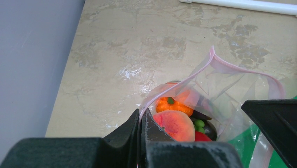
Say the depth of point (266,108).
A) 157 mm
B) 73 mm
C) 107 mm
A)
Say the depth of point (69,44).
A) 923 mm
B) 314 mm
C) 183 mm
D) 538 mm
D)
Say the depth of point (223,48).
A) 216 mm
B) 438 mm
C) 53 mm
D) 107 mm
B)
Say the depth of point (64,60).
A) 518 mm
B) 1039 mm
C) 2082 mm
A)
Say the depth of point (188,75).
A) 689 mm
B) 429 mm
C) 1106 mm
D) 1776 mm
B)
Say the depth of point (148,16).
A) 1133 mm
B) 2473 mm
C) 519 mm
C)
